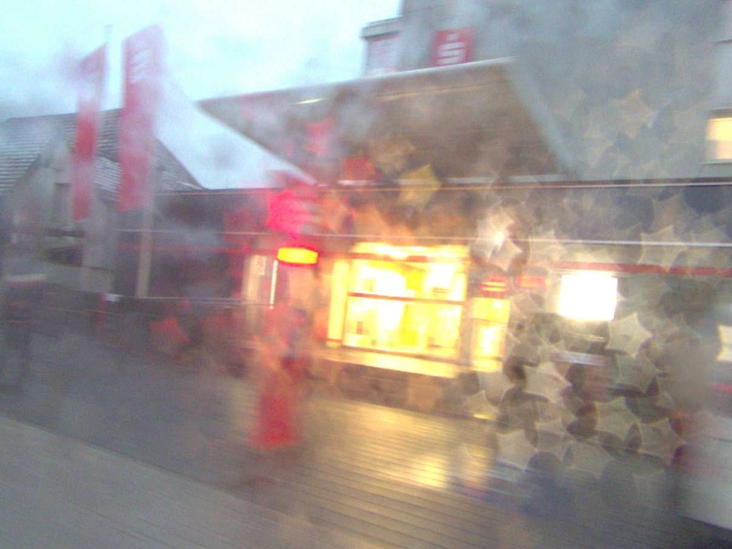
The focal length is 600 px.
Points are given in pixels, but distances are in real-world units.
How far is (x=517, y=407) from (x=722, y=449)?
635 cm

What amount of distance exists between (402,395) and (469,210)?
467 cm

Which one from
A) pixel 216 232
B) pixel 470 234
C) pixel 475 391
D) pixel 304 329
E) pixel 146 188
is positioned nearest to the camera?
pixel 304 329

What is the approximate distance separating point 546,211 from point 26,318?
8.94 m

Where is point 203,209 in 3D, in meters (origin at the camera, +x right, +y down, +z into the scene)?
(-4.35, -1.66, 16.07)

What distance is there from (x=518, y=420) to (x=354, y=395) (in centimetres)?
257

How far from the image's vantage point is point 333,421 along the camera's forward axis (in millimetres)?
7532

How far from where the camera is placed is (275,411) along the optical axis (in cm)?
577

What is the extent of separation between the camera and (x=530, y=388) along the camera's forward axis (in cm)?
890

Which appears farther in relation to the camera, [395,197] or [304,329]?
[395,197]

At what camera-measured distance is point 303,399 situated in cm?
611

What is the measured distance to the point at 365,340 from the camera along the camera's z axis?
1626 cm

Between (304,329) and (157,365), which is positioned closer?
(304,329)

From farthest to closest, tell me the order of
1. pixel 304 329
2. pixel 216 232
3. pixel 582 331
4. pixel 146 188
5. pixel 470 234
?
pixel 216 232, pixel 146 188, pixel 470 234, pixel 582 331, pixel 304 329

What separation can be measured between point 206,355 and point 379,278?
13.5 ft

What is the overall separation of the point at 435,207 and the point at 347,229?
217cm

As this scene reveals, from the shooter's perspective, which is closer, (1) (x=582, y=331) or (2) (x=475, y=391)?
(1) (x=582, y=331)

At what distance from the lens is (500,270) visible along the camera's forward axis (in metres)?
12.0

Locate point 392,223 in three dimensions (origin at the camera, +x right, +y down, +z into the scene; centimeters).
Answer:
(58, -104, 1309)

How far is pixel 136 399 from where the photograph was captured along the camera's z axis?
753 cm

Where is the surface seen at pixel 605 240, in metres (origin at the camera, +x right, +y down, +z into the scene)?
(4.37, -0.58, 11.08)

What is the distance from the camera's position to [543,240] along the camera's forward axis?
11568mm

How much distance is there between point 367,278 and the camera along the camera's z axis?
1344cm
